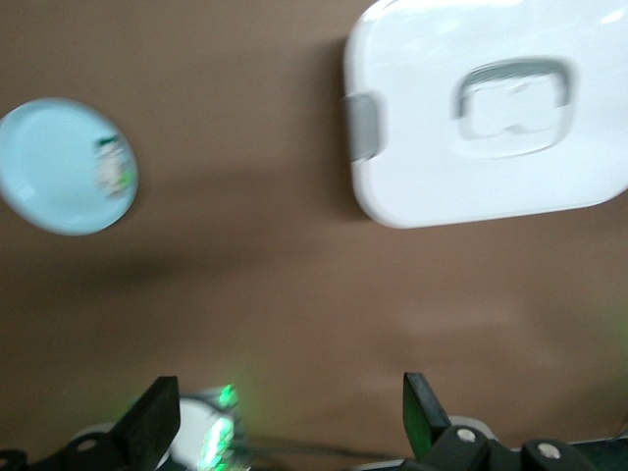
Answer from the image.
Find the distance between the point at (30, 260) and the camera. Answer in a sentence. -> From where the picture was taken, the point at (30, 260) is about 59.3 cm away.
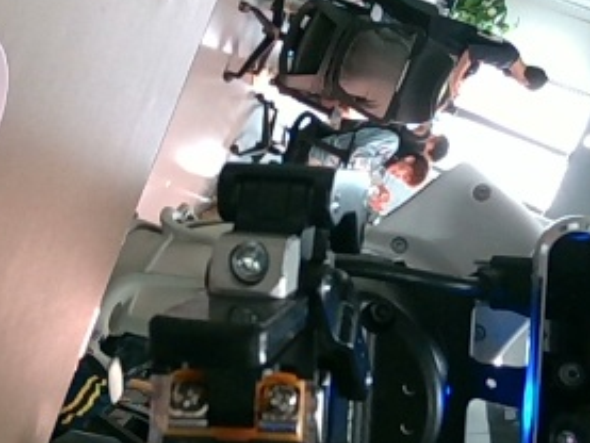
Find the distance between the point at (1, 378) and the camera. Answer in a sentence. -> From where the picture was taken, the point at (1, 378) is about 122.0 cm away.
